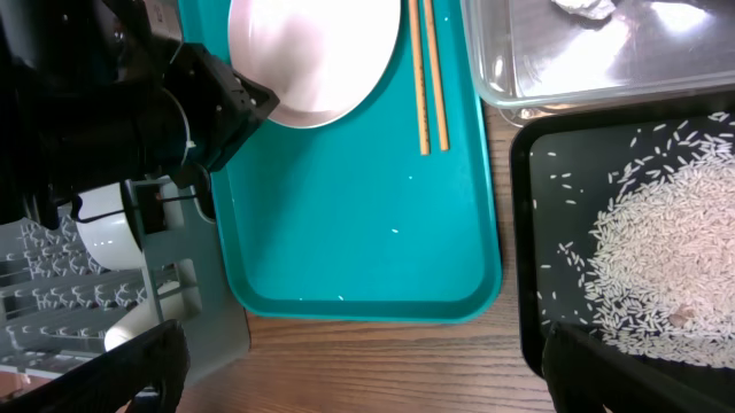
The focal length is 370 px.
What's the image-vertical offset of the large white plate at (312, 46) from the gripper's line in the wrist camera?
To bring the jaws onto the large white plate vertically in the wrist view, the gripper should travel 6.2 cm up.
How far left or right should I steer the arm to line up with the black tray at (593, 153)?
The TCP must translate sideways to align with the black tray, by 16.2 cm right.
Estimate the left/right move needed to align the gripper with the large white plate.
The horizontal offset in the image from the tool tip to the large white plate is 5.1 cm left.
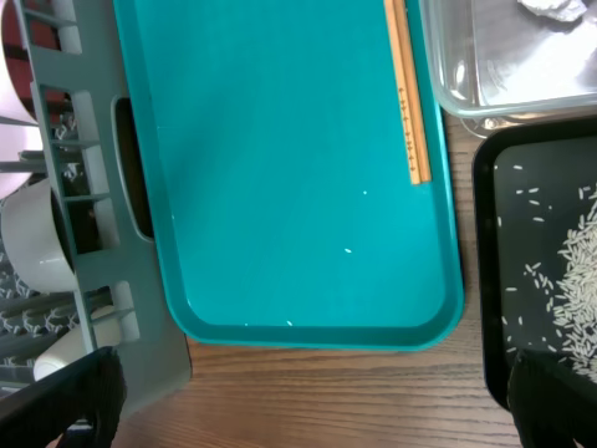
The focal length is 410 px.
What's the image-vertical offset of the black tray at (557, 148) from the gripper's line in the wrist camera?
To bring the jaws onto the black tray vertically in the wrist view, the gripper should travel 0.6 cm up.
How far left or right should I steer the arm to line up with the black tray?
The TCP must translate sideways to align with the black tray, by 15.8 cm right.
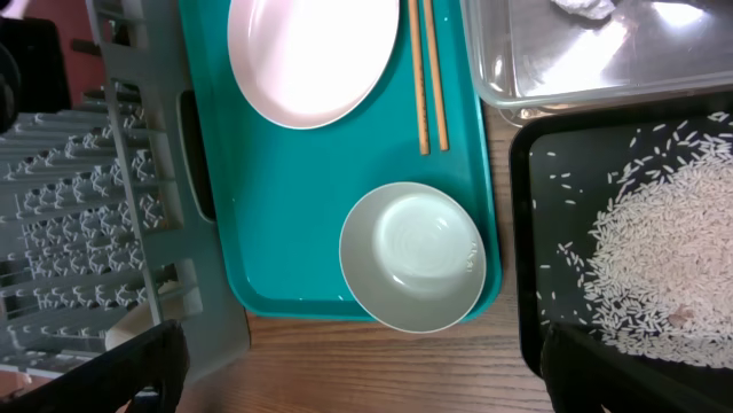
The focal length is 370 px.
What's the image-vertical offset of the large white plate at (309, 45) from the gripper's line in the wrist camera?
To bring the jaws onto the large white plate at (309, 45) vertically in the wrist view, the gripper should travel 6.3 cm up.
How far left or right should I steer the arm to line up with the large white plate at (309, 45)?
The TCP must translate sideways to align with the large white plate at (309, 45), by 5.4 cm left.
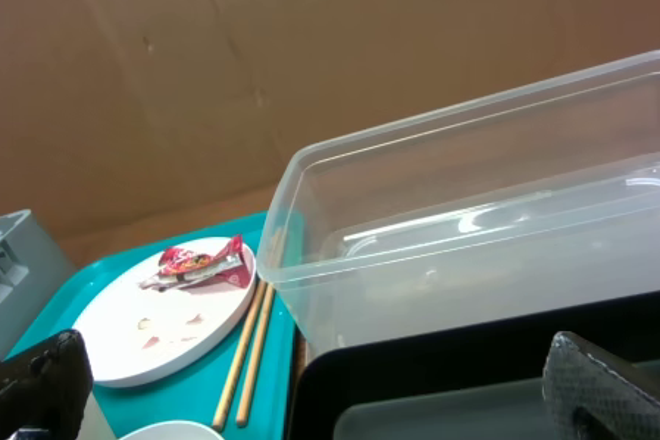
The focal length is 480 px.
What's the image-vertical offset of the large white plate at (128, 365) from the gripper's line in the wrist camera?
To bring the jaws onto the large white plate vertically in the wrist view, the gripper should travel 23.9 cm down.
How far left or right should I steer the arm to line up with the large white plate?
The TCP must translate sideways to align with the large white plate, by 16.0 cm left.
